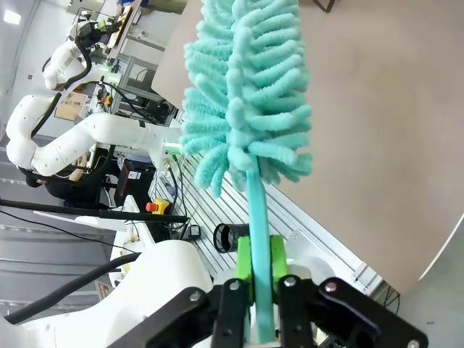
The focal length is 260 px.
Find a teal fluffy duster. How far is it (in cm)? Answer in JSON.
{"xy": [249, 112], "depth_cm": 12.5}
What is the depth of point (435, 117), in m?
0.291
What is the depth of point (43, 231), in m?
3.359
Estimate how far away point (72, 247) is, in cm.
355.2
